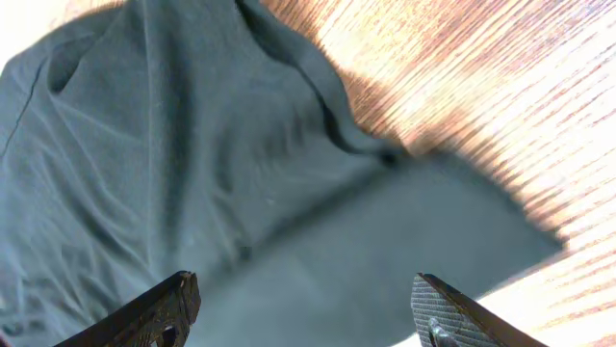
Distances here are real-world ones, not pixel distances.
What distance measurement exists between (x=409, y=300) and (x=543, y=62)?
0.140m

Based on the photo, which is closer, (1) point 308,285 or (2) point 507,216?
(2) point 507,216

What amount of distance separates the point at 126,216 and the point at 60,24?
0.147 meters

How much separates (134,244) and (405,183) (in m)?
0.236

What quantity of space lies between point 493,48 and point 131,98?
21.1cm

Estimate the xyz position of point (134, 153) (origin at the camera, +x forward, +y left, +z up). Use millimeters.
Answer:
(229, 126, 14)

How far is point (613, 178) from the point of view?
0.129 meters

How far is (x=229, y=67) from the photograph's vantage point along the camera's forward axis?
17.4cm

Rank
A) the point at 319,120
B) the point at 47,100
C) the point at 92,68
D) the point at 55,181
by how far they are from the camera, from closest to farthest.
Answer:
1. the point at 319,120
2. the point at 92,68
3. the point at 47,100
4. the point at 55,181

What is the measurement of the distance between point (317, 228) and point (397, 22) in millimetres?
120

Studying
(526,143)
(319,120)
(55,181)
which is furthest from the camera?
(55,181)

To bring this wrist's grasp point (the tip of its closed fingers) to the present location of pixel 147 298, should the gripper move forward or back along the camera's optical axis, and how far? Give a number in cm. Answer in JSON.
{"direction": "back", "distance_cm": 2.3}

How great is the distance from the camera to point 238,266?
23.2 cm

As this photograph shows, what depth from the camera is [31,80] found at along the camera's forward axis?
0.783 feet

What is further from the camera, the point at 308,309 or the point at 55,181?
the point at 55,181

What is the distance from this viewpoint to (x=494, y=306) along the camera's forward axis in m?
0.171

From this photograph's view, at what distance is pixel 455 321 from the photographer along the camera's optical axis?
0.071 metres

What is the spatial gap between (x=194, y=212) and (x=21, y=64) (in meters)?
0.176

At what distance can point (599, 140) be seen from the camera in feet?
0.413

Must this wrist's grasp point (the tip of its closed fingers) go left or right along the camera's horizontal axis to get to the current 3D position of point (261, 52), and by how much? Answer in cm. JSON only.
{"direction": "left", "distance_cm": 2.3}

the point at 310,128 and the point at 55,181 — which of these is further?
the point at 55,181

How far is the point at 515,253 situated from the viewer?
0.509 ft

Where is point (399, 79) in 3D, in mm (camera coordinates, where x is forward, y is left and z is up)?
(144, -44, 43)

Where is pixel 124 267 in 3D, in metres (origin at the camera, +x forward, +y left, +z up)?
(0.291, 0.170, -0.089)

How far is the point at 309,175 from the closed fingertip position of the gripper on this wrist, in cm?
9.1

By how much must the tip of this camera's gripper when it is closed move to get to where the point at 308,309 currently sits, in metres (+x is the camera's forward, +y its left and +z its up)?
(0.126, -0.003, -0.063)

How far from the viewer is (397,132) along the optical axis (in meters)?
0.154
